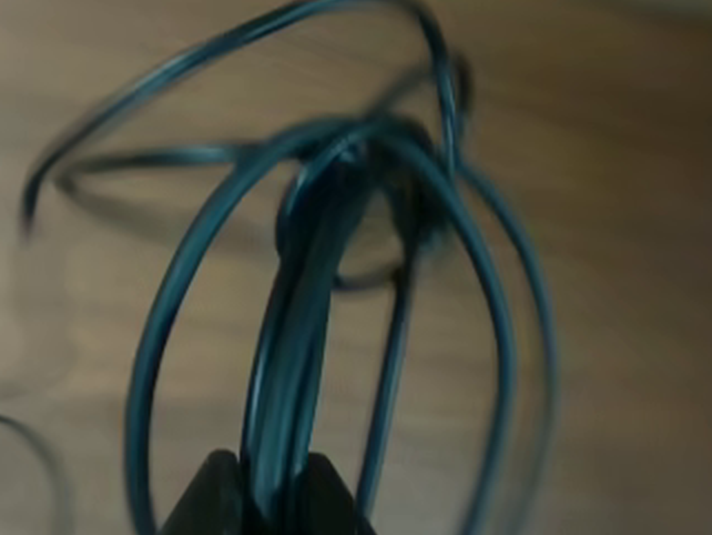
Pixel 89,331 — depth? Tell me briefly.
Pixel 89,331 has a depth from the camera of 44.9 cm.
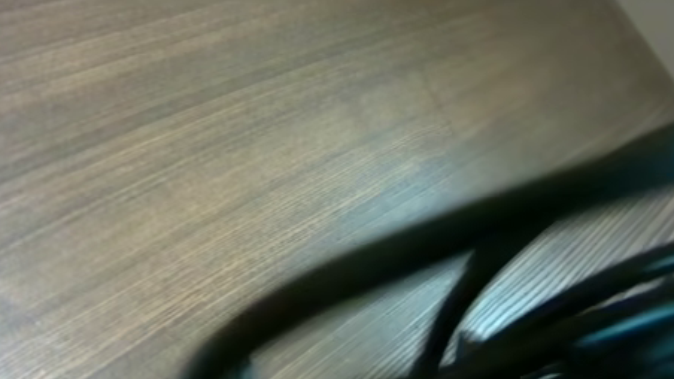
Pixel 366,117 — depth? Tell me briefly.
Pixel 366,117 has a depth from the camera of 50.8 cm.
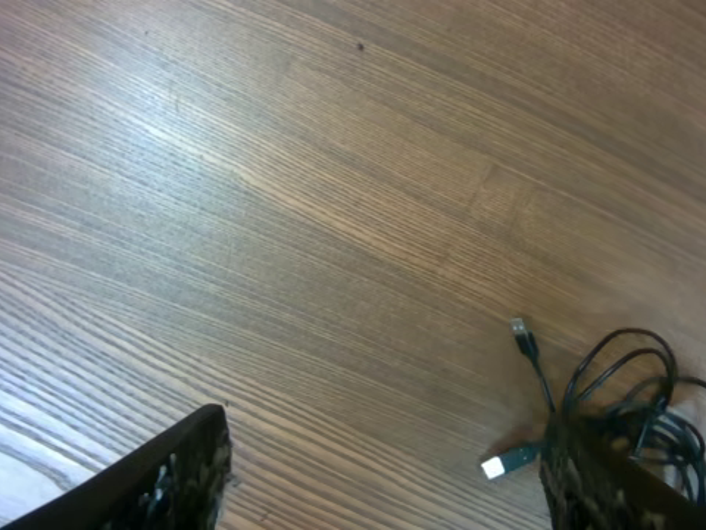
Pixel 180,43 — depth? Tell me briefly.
Pixel 180,43 has a depth from the camera of 34.4 cm.
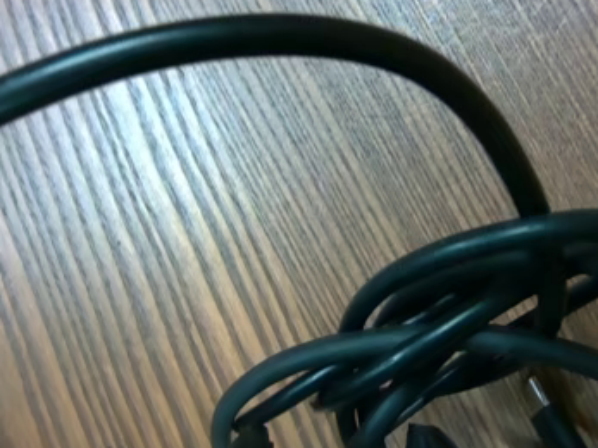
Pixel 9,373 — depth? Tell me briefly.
Pixel 9,373 has a depth from the camera of 20.0 cm.
